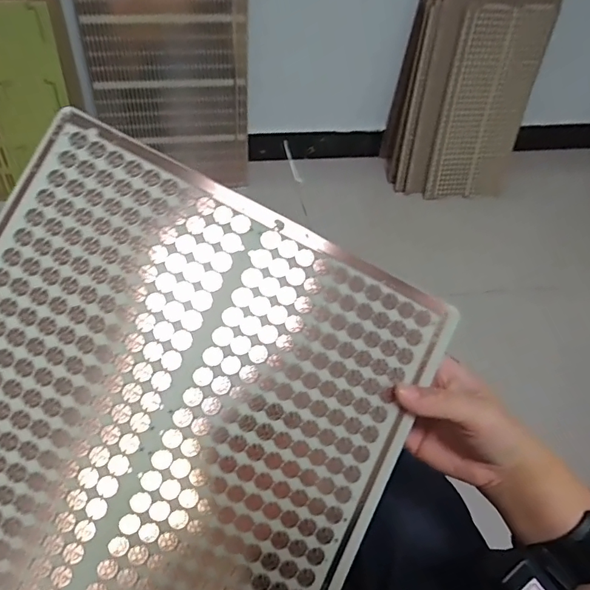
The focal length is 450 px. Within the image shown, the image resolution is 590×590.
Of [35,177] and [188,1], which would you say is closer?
[35,177]

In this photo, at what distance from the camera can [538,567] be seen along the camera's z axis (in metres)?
0.30

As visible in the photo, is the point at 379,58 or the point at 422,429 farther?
the point at 379,58

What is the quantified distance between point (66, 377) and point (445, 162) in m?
1.52

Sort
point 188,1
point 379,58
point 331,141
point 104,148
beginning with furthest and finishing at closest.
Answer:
1. point 379,58
2. point 331,141
3. point 188,1
4. point 104,148

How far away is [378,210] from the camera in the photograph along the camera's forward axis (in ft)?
5.64

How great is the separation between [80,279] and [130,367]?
0.211ft

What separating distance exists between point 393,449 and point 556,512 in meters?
0.12

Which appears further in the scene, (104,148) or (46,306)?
(104,148)

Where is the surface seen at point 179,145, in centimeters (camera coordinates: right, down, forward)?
(-36.9, -44.9, 148.6)

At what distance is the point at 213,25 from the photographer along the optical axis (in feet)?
4.37

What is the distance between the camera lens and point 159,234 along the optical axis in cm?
30.0

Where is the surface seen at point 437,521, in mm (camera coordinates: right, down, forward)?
(146, 236, 445)

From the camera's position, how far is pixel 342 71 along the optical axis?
259.7cm

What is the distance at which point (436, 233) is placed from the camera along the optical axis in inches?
67.98

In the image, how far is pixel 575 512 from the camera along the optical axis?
30.7 centimetres

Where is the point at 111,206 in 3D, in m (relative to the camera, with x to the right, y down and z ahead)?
(-0.121, -0.055, 0.298)

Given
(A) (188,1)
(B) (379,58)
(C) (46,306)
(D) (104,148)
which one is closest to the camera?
(C) (46,306)

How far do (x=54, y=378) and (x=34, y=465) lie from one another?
0.06 metres

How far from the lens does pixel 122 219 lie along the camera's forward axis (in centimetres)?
29.7

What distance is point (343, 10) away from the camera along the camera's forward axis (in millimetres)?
2425

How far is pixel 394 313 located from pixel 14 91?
136.0 cm

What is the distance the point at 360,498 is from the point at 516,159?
1.63 meters
